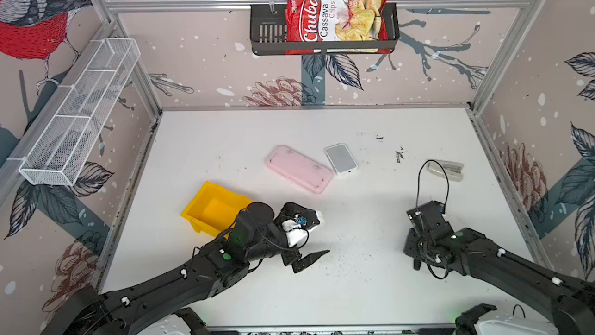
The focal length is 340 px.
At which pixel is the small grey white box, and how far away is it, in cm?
(341, 160), 106.2 cm
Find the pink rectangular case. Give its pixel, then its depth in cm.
(311, 174), 102.8 cm
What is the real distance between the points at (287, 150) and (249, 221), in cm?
48.3
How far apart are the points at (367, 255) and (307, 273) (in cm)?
16.4
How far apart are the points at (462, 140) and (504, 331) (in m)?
0.680
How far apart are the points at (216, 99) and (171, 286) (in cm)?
82.6
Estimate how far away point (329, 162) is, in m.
1.069
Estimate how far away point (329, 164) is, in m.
1.071
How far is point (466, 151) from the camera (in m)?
1.114
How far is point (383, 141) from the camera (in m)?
1.138
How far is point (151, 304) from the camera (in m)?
0.477
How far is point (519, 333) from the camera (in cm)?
54.9
